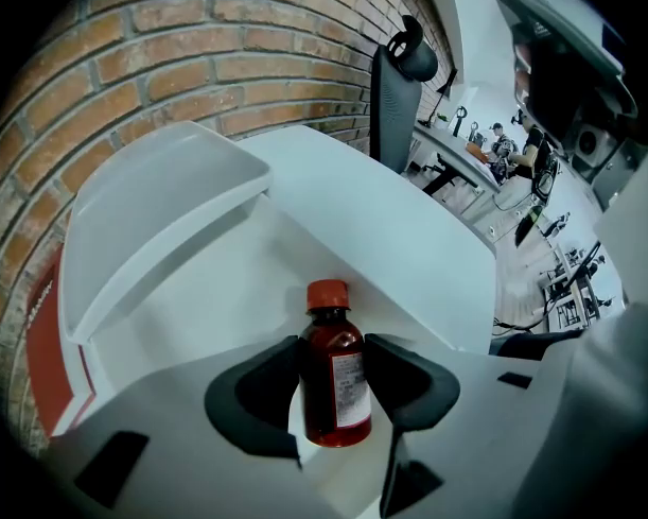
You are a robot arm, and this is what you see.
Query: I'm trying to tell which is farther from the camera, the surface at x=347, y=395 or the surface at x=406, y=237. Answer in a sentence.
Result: Given the surface at x=347, y=395 and the surface at x=406, y=237, the farther one from the lens is the surface at x=406, y=237.
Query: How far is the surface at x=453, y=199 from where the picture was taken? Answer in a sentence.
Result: Relative to the camera, the surface at x=453, y=199 sits at a depth of 1.732 metres.
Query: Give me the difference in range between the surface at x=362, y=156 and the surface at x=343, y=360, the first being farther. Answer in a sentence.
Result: The additional distance from the camera to the surface at x=362, y=156, beyond the surface at x=343, y=360, is 0.235 metres.
